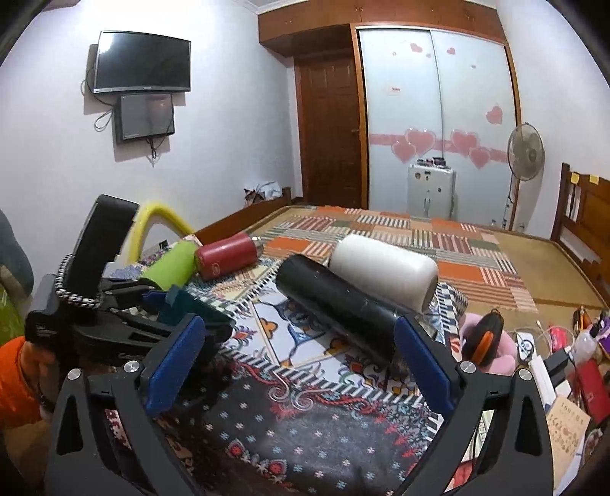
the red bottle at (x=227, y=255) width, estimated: 6.0 cm
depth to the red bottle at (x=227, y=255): 39.9 cm
